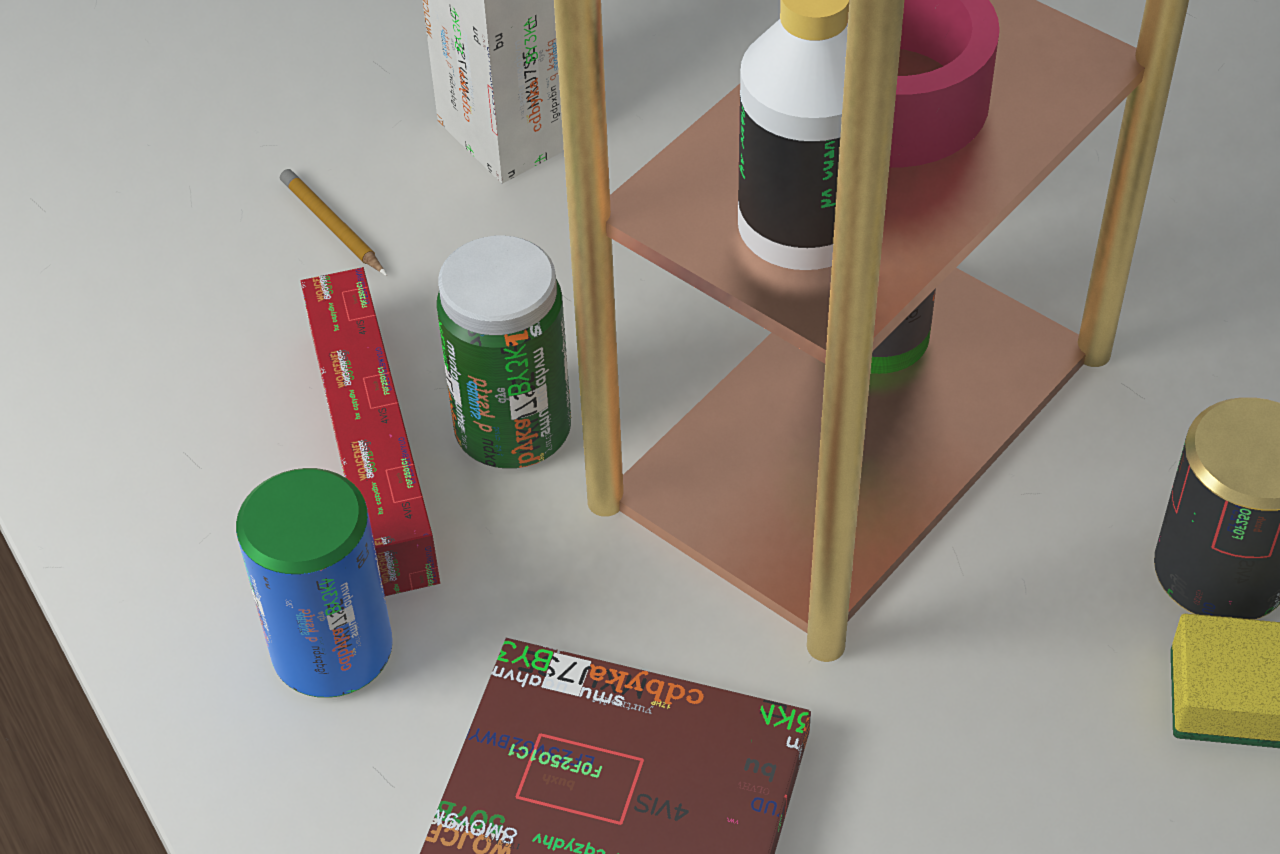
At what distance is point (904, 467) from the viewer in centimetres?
124.3

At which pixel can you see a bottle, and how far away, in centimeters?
[792,134], 97.1 centimeters

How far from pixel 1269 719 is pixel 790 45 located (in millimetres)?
435

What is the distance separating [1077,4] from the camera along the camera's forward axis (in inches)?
59.43

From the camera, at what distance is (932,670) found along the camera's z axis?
116.8 centimetres

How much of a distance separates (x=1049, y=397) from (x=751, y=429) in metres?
0.177

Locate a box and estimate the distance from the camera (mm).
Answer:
(370,426), 1223 mm

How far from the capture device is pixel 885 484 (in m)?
1.236

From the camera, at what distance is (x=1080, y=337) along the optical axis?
129.2 cm

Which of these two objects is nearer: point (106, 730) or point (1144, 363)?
point (106, 730)

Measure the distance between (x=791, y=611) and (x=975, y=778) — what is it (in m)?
0.135

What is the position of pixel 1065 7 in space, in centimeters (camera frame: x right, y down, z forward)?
(29.4, -29.0, 150.8)

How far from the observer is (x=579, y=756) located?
3.656 feet

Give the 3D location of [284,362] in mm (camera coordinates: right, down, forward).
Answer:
(-215, -39, 1317)

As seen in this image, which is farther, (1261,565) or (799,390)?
(799,390)

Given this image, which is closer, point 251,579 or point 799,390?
point 251,579

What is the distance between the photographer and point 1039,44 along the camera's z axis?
1135 mm

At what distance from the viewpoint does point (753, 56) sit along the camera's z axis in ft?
3.201

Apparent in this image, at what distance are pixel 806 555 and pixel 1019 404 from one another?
0.549 ft
